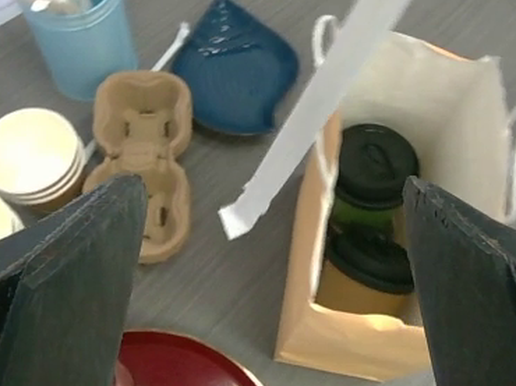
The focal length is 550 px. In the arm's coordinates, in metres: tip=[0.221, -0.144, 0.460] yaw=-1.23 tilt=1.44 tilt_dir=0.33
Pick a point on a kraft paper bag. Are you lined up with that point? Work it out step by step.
Kraft paper bag: pixel (442, 99)
Where the gripper would land if lowered vertically: (243, 380)
Offset right in the picture ≈ 0.164 m
Offset up in the picture ≈ 0.202 m
Picture right, in the arm's axes = (cos(yaw), sin(yaw)) = (cos(-1.23), sin(-1.23)) = (0.334, -0.942)
Picture up, in the arm's axes = (-sin(yaw), cos(yaw)) = (0.942, 0.334)
Move = offset right × picture right + offset up × picture up = 0.164 × (0.334, -0.942) + 0.202 × (0.942, 0.334) = (0.245, -0.087) m
New position = tip + move = (0.221, -0.144) + (0.245, -0.087) = (0.466, -0.231) m
Distance to move = √(0.245² + (-0.087)²) = 0.260 m
Lined up (within 0.02 m)? 0.260 ≥ 0.02, so no
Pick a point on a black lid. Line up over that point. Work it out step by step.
Black lid: pixel (377, 159)
Where the gripper would land if lowered vertically: (243, 380)
Offset right in the picture ≈ 0.114 m
Offset up in the picture ≈ 0.168 m
Picture right, in the arm's axes = (cos(yaw), sin(yaw)) = (cos(-1.23), sin(-1.23)) = (0.334, -0.942)
Picture up, in the arm's axes = (-sin(yaw), cos(yaw)) = (0.942, 0.334)
Move = offset right × picture right + offset up × picture up = 0.114 × (0.334, -0.942) + 0.168 × (0.942, 0.334) = (0.196, -0.051) m
New position = tip + move = (0.221, -0.144) + (0.196, -0.051) = (0.417, -0.195) m
Distance to move = √(0.196² + (-0.051)²) = 0.203 m
Lined up before moving (within 0.02 m)? 0.203 ≥ 0.02, so no
